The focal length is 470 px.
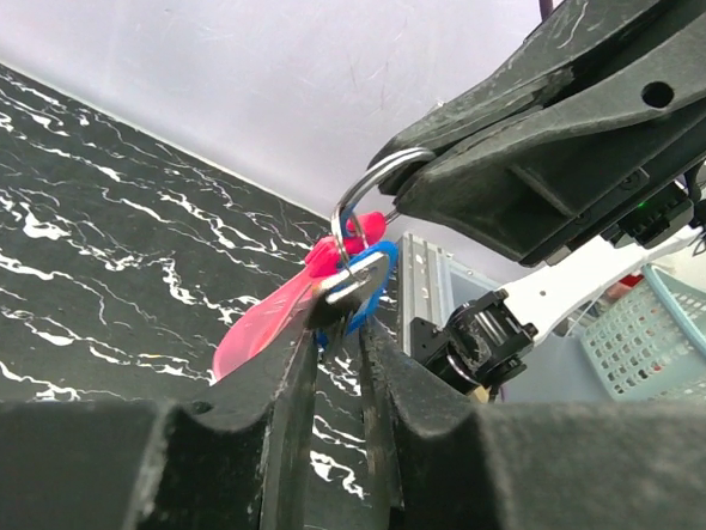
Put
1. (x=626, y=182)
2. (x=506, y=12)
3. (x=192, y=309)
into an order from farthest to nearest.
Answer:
(x=506, y=12), (x=192, y=309), (x=626, y=182)

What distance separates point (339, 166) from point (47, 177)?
37.6cm

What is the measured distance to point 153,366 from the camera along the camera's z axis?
418mm

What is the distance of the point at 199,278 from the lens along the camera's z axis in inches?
20.26

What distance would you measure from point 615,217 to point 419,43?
492 mm

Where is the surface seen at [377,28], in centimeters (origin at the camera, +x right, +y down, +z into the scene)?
(3.0, -29.4, 57.9)

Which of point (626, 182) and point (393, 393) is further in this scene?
point (626, 182)

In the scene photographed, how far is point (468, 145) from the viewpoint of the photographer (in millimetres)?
115

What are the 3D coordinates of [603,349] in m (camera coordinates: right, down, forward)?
(0.412, 0.140, 0.775)

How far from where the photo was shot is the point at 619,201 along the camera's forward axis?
161 millimetres

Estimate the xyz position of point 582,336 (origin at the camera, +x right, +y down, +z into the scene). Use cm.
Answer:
(40.1, 12.6, 82.7)

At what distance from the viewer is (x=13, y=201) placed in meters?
0.461

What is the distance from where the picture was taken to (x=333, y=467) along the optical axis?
0.438 metres

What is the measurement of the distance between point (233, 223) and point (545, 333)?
38.9 centimetres

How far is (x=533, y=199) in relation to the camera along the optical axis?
155mm

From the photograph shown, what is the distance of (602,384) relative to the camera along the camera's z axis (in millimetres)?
773

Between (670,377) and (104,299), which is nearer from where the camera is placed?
(104,299)

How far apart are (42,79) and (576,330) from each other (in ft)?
3.030

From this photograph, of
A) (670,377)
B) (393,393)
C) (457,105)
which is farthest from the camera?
(670,377)

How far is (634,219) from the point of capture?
10.61 inches

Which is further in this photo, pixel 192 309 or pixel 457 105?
pixel 192 309

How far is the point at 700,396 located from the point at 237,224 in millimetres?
689

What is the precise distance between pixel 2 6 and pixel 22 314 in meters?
0.470
